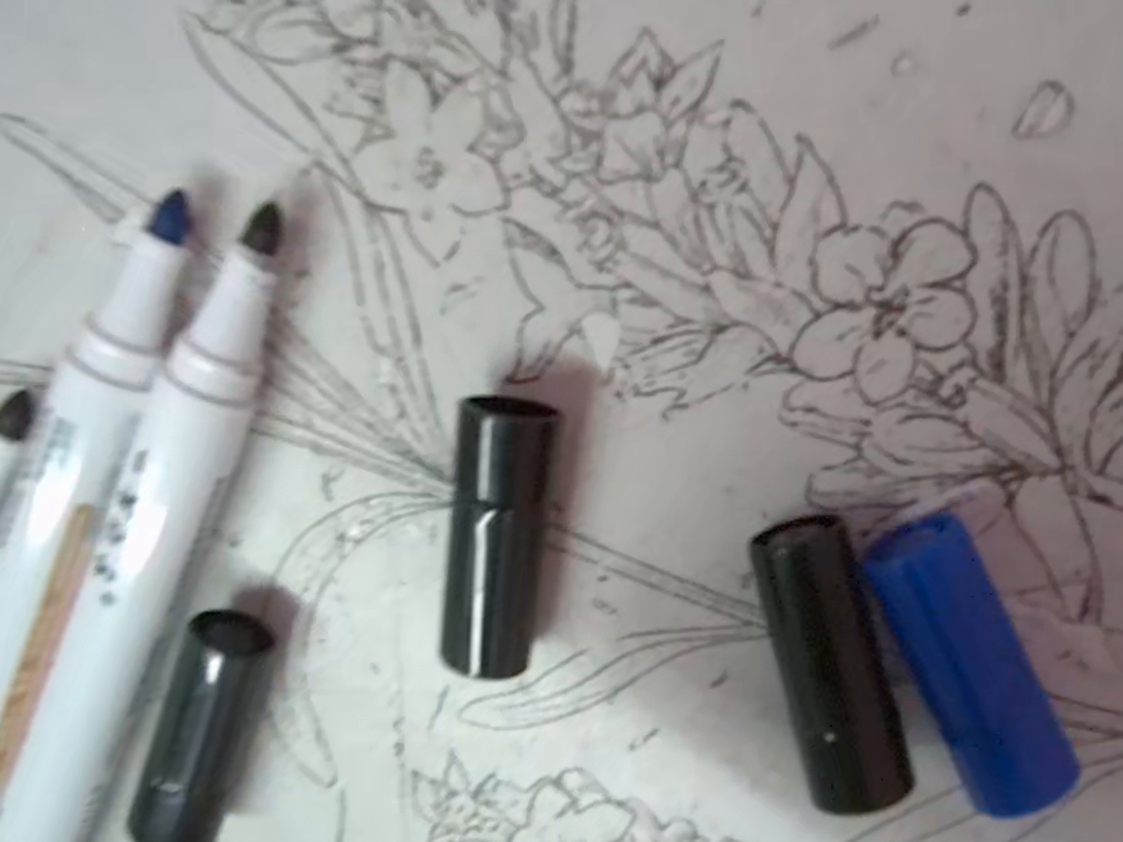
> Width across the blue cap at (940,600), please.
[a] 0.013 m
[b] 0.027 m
[a] 0.013 m
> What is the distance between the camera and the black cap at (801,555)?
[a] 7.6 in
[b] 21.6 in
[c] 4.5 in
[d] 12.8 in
[c] 4.5 in
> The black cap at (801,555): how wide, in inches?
0.5 in
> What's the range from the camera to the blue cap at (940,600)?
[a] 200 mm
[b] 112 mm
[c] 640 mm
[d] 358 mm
[b] 112 mm
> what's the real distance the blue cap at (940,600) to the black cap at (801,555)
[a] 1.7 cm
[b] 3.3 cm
[a] 1.7 cm
